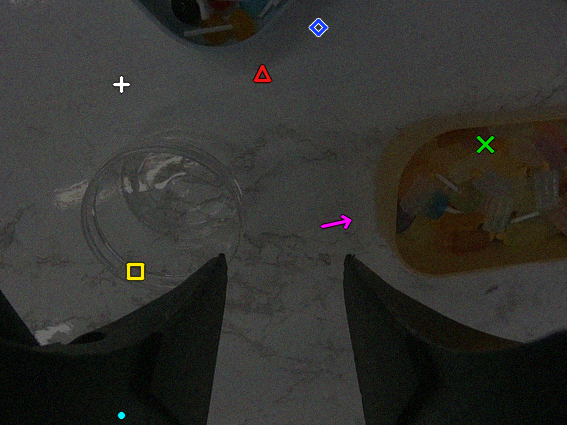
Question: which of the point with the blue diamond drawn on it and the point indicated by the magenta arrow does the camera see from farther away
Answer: The point indicated by the magenta arrow.

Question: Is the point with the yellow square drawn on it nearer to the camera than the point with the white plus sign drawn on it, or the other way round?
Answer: The point with the white plus sign drawn on it.

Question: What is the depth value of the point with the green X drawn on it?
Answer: 244 mm.

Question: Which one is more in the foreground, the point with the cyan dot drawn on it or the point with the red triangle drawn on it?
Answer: The point with the cyan dot drawn on it.

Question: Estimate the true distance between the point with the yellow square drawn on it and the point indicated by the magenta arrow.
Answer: 160 mm.

